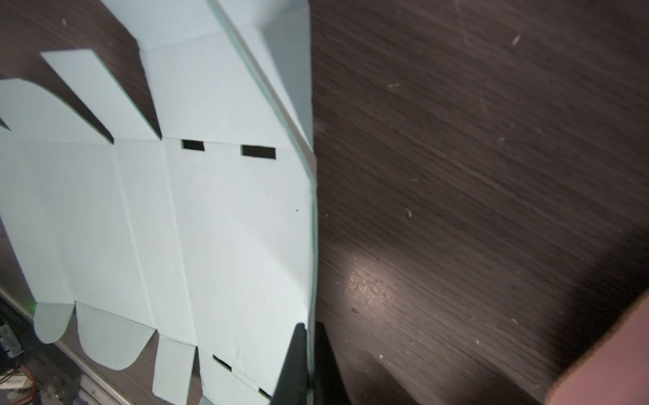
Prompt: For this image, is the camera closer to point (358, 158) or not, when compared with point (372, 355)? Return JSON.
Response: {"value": true}

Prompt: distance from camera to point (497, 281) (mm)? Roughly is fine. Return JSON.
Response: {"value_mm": 104}

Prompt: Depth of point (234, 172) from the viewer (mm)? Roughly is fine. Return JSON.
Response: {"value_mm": 111}

